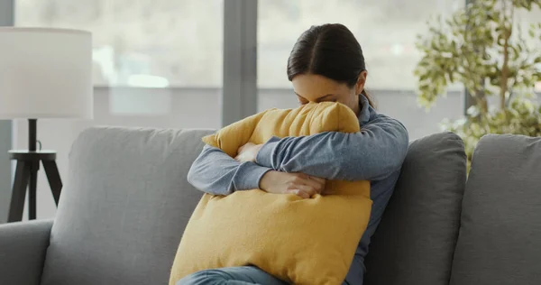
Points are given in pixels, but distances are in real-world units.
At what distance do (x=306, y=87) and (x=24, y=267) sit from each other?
116cm

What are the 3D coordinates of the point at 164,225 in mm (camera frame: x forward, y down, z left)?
(2355, 251, 319)

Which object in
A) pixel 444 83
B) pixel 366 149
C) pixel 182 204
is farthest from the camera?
pixel 444 83

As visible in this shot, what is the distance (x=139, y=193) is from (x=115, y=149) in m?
0.21

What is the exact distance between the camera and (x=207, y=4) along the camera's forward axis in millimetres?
3773

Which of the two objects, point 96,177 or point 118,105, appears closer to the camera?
point 96,177

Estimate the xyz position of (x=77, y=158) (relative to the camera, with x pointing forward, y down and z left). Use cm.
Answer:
(265, 5, 65)

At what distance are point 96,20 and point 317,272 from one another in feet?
8.22

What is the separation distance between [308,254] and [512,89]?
2.13 m

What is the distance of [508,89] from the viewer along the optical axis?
3539 mm

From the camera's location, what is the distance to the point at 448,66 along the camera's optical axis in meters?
3.51

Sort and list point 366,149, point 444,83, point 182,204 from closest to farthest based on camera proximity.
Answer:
1. point 366,149
2. point 182,204
3. point 444,83

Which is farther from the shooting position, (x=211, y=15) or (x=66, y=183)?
(x=211, y=15)

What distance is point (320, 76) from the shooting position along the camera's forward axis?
1980mm

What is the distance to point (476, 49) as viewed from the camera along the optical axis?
3529 mm

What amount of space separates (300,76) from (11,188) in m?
2.44

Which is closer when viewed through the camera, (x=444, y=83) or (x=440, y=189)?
(x=440, y=189)

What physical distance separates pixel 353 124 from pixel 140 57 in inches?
85.0

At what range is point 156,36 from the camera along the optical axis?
381 cm

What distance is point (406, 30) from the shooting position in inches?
151

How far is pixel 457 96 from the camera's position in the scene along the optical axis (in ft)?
13.0

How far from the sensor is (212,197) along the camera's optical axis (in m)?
2.03

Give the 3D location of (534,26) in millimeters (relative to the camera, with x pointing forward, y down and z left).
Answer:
(3400, -504, -1146)
